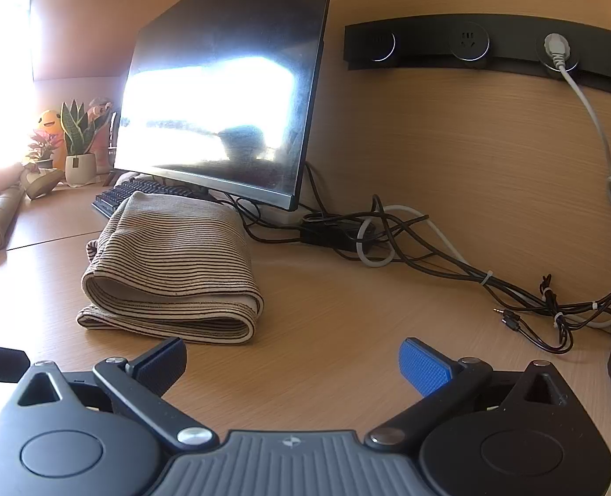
(1) Say the depth of the spot at pixel (58, 63).
Solution: Roughly 1029mm.
(2) Estimate the distance that separates the spot at pixel (269, 154) and the black wall-mounted socket strip at (463, 45).
Solution: Roughly 305mm.
(3) Estimate how far from the lens the spot at pixel (315, 345) is.
Solution: Roughly 266mm.
(4) I'd like to know how much farther the spot at pixel (349, 38) is than the spot at pixel (269, 154) from where the camera is.
Solution: Roughly 104mm.
(5) I'd like to know the distance between the spot at pixel (393, 282) and the spot at pixel (303, 127).
Solution: Roughly 215mm.
(6) How far from the camera would you say the black wall-mounted socket strip at (463, 45) is?
Solution: Roughly 341mm.
(7) Tell me if the spot at pixel (303, 127) is nearer to the camera than 130mm. Write 1 for yes and 0 for no.
Solution: 0
(8) Please report the distance between the lens and the spot at pixel (393, 282).
Solution: Roughly 398mm.
